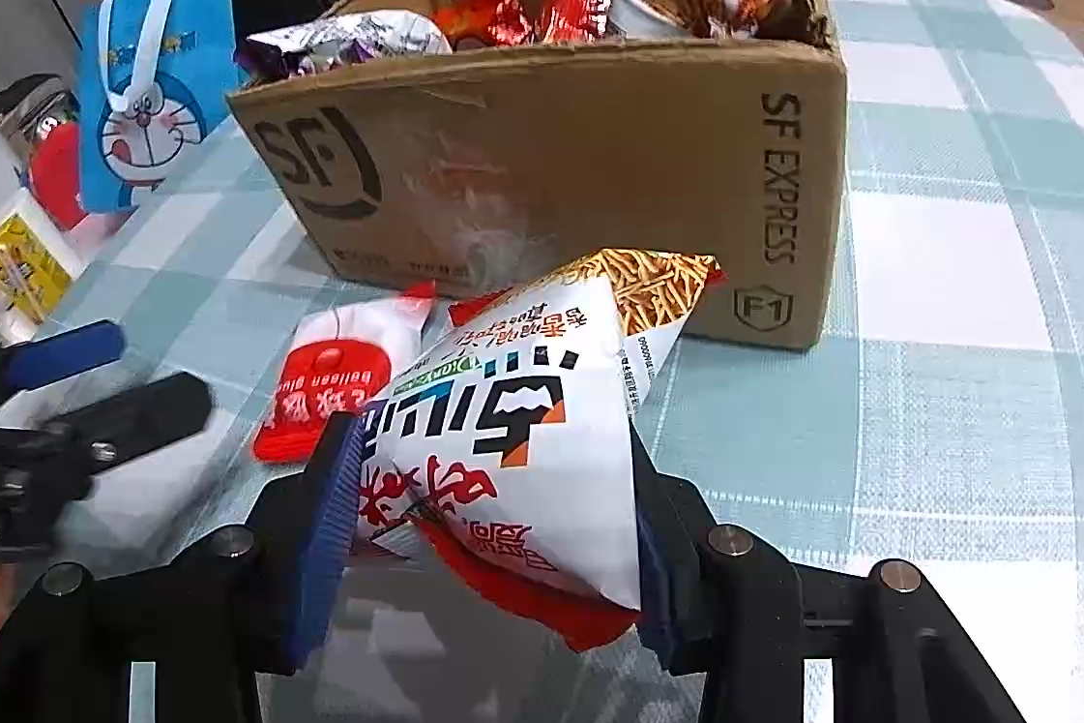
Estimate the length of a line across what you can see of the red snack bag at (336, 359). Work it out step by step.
Real span ≈ 8.2 cm
Opposite edges: (255, 437), (412, 287)
Span in the image = √((412 − 255)² + (437 − 287)²) = 217 px
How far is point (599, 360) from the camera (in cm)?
9.9
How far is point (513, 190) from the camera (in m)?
0.17
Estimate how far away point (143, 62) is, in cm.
49.8
